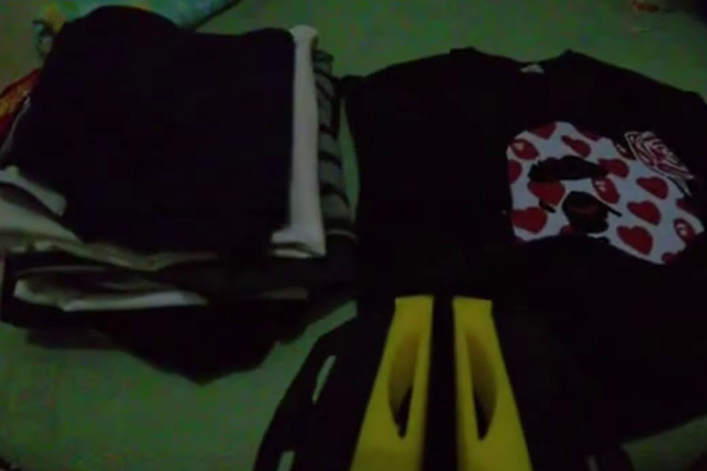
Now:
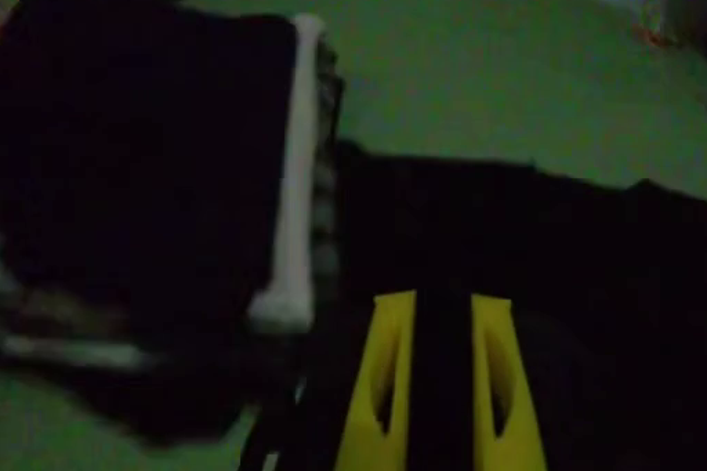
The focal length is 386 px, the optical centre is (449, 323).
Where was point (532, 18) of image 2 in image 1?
[517, 5]
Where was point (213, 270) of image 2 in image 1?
[239, 212]
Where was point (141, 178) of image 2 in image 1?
[179, 154]
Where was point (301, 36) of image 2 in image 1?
[297, 41]
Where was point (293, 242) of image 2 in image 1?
[305, 192]
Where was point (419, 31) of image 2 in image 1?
[410, 31]
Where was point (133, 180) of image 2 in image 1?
[173, 155]
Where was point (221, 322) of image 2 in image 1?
[247, 251]
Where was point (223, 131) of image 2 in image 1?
[241, 118]
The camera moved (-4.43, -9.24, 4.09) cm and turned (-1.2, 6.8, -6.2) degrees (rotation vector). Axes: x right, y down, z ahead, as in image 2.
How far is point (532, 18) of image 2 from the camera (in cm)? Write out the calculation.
Match in image 1: (517, 5)
Lens distortion: too large to triangulate
Depth ≈ 100.3 cm
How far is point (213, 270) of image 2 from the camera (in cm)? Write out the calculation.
Match in image 1: (239, 212)
Lens distortion: too large to triangulate
Depth ≈ 25.2 cm
